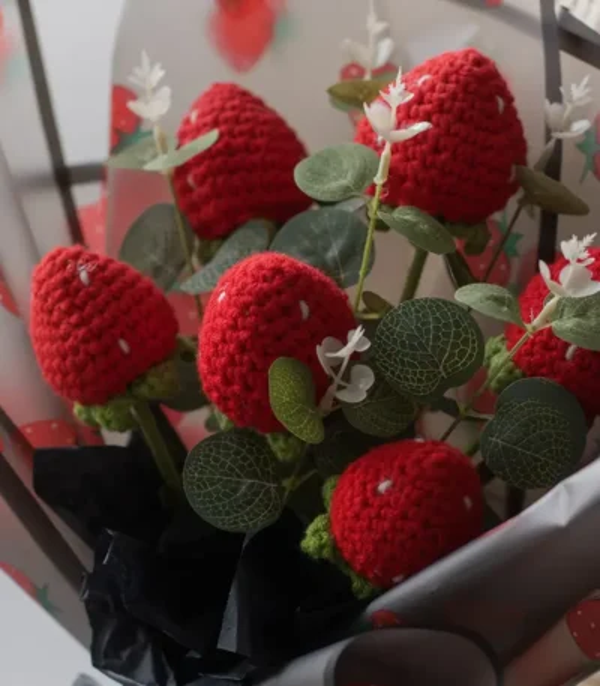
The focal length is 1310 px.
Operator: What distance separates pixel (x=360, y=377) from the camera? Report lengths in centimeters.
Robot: Pixel (x=360, y=377) sits about 38.6 centimeters away.
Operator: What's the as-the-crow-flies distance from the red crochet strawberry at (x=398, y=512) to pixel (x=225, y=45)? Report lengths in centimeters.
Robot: About 21.0 centimeters.
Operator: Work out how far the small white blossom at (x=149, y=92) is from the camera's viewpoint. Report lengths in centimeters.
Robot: Estimated at 45.6 centimeters.
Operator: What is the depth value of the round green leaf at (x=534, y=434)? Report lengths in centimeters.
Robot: 39.2 centimeters from the camera.
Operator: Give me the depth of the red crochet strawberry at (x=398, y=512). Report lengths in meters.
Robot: 0.381 meters.
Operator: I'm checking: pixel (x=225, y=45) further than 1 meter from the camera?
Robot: no
